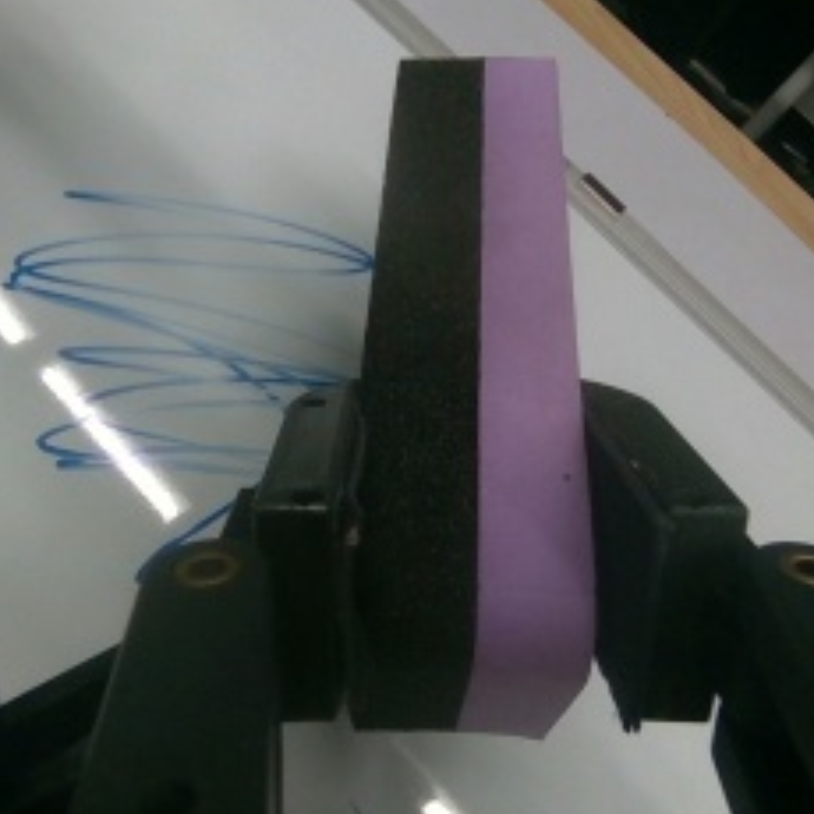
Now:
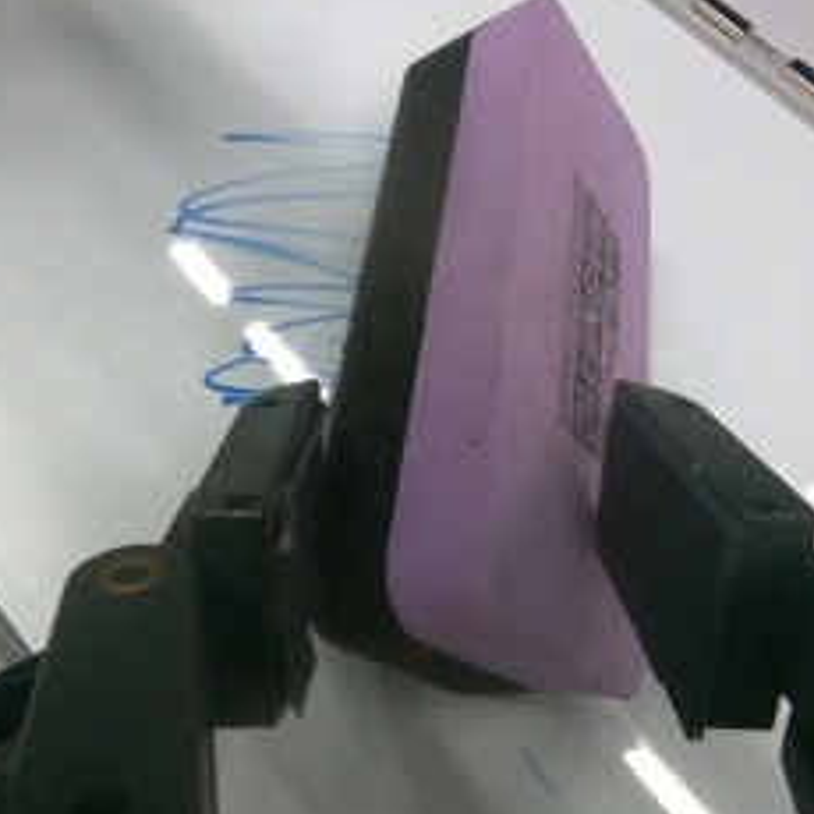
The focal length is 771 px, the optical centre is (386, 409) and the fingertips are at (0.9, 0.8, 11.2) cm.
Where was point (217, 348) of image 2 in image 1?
[52, 410]
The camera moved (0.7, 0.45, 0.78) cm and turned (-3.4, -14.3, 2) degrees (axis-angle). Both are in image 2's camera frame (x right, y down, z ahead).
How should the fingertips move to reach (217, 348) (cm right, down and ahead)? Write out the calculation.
Same point in image 1: (52, 410)
Lens distortion: small
Corrected for the turn = (52, 410) rotated by (3.4, 14.3, -2) degrees = (261, 373)
Shift in x = 261 - 217 = 44 px
Pixels from centre = 261 - 386 = -125 px
Depth = (focal length · move right - pixels from centre · move ahead) / shift = (771 · 0.7 - (-125) · 0.78) / 44 = (539.7 - (-97.5)) / 44 = 637.2 / 44 = 14.5 cm
Right of the camera = (x - centre x) · depth / focal length = (217 - 386) · 14.5 / 771 = -3.2 cm
Down from the camera = (y - centre y) · depth / focal length = (348 - 409) · 14.5 / 771 = -1.1 cm
Offset = (right, down, depth) - fingertips = (-3.2, -1.1, 14.5) - (0.9, 0.8, 11.2) = (-4.1, -1.9, 3.3) cm
Between the fingers? no
